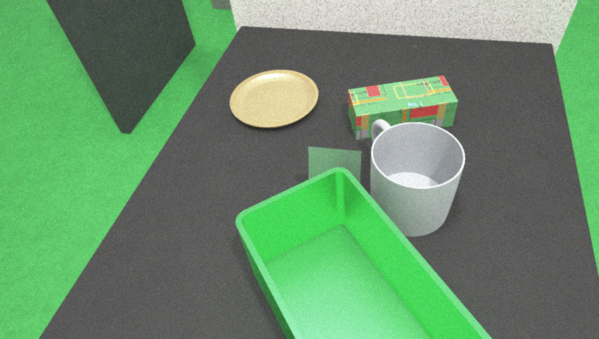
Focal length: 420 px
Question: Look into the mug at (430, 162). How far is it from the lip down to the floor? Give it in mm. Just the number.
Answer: 80

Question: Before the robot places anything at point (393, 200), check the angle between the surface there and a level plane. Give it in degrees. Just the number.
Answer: 89

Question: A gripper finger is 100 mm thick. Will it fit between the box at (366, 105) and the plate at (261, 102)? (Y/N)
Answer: N

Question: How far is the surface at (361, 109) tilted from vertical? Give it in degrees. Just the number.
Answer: 90

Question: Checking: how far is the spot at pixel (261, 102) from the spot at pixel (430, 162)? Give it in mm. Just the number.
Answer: 276

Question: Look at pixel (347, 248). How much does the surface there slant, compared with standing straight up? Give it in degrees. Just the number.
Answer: 90

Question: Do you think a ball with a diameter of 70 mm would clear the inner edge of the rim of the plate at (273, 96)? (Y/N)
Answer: Y

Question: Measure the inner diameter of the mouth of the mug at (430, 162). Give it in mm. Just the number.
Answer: 90

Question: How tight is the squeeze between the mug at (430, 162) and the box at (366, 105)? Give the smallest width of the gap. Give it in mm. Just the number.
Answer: 32

